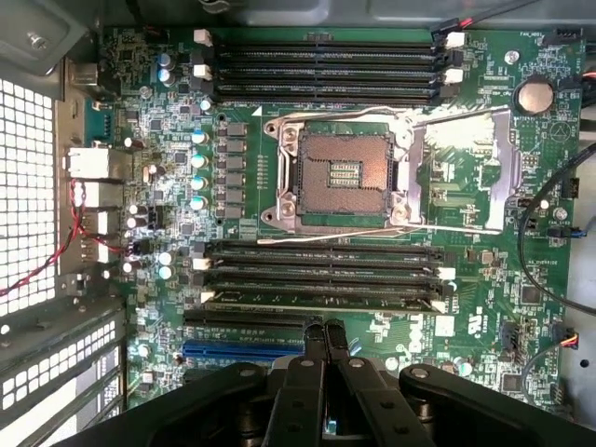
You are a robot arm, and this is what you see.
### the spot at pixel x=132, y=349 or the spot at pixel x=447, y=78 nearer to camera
spot at pixel x=447, y=78

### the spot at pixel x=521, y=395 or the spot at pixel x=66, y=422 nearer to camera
spot at pixel x=66, y=422

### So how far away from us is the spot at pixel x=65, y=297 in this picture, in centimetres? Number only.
21

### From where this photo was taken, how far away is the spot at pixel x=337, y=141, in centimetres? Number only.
23

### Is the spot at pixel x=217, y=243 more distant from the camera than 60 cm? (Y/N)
N

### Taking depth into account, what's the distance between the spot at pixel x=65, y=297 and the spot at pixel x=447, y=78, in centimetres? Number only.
26

